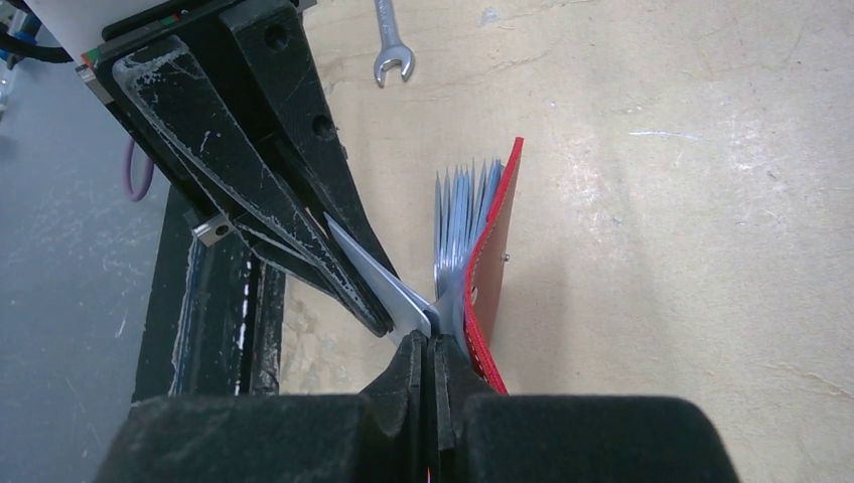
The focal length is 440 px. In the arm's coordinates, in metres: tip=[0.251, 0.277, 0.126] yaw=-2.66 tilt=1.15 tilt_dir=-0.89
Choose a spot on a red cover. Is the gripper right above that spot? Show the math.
Red cover: pixel (496, 252)
Where the gripper would land: (511, 377)
Error right in the image ≈ 0.022 m, after correcting for the viewing angle (in raw pixels, the point is left of the landing spot)
Error up in the image ≈ 0.038 m
Image right, in the arm's axes = (cos(yaw), sin(yaw)) = (cos(-2.66), sin(-2.66)) = (-0.886, -0.463)
Image up, in the arm's axes = (-sin(yaw), cos(yaw)) = (0.463, -0.886)
Move = error right × image right + error up × image up = 0.022 × (-0.886, -0.463) + 0.038 × (0.463, -0.886) = (-0.002, -0.044) m
Goal = tip + move = (0.251, 0.277) + (-0.002, -0.044) = (0.249, 0.233) m
Distance to move = √((-0.002)² + (-0.044)²) = 0.044 m
Lined up (within 0.02 m)? 0.044 ≥ 0.02, so no
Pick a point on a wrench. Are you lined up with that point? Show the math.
Wrench: pixel (392, 45)
Where the gripper would land: (511, 377)
Error right in the image ≈ -0.075 m
Error up in the image ≈ 0.262 m
Image right, in the arm's axes = (cos(yaw), sin(yaw)) = (cos(-2.66), sin(-2.66)) = (-0.886, -0.463)
Image up, in the arm's axes = (-sin(yaw), cos(yaw)) = (0.463, -0.886)
Move = error right × image right + error up × image up = -0.075 × (-0.886, -0.463) + 0.262 × (0.463, -0.886) = (0.188, -0.197) m
Goal = tip + move = (0.251, 0.277) + (0.188, -0.197) = (0.439, 0.080) m
Distance to move = √(0.188² + (-0.197)²) = 0.272 m
Lined up (within 0.02 m)? 0.272 ≥ 0.02, so no
